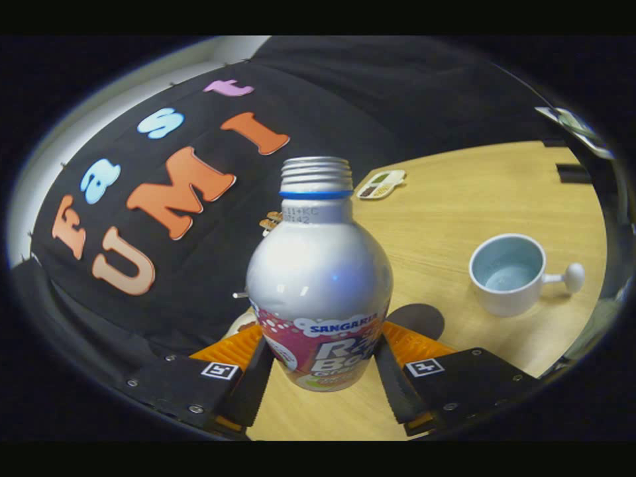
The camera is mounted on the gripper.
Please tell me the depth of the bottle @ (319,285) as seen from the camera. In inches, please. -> Roughly 2.9 in.
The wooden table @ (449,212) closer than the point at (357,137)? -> yes
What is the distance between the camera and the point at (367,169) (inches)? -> 28.6 in or so.
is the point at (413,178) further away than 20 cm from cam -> yes
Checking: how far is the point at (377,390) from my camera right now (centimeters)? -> Approximately 18.9 cm.
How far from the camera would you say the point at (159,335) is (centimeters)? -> It's about 56.7 cm away.
